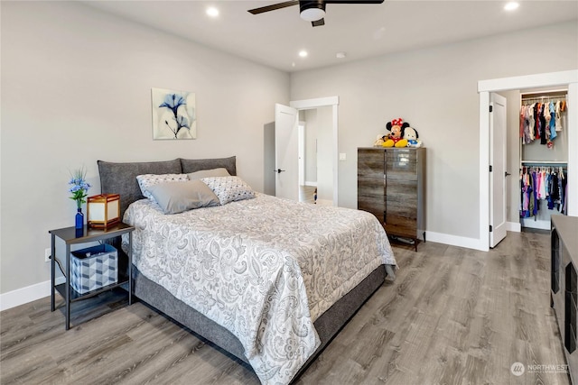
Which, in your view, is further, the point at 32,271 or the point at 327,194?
the point at 327,194

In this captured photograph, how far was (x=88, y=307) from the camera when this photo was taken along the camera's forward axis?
8.80ft

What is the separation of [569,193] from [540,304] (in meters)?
1.63

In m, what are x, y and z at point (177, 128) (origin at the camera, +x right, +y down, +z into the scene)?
(-1.36, -0.78, 3.81)

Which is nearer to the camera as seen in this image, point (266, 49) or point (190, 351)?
point (190, 351)

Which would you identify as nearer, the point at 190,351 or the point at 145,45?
the point at 190,351

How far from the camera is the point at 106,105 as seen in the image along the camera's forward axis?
3.15 meters

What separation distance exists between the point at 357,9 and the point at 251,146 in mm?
2495

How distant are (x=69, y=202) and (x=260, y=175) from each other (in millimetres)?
2745

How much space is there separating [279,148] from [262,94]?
92 cm

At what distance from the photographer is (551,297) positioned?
2568 millimetres

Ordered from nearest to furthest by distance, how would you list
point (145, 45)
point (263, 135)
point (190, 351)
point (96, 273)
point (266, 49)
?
1. point (190, 351)
2. point (96, 273)
3. point (145, 45)
4. point (266, 49)
5. point (263, 135)

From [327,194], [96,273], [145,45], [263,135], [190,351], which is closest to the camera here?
[190,351]

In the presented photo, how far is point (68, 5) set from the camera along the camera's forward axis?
2.86 metres

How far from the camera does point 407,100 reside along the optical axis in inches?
177

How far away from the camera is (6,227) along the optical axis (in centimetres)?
262

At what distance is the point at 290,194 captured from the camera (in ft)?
18.1

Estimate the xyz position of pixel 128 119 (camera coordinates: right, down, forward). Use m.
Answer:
(-1.72, -0.78, 3.36)

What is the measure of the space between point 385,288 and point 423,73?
120 inches

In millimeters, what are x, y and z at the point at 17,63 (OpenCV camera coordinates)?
(-2252, -1072, 2598)

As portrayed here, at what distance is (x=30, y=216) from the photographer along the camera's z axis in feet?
8.97

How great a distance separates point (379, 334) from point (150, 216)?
210 cm

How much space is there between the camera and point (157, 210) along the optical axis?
2.88 meters
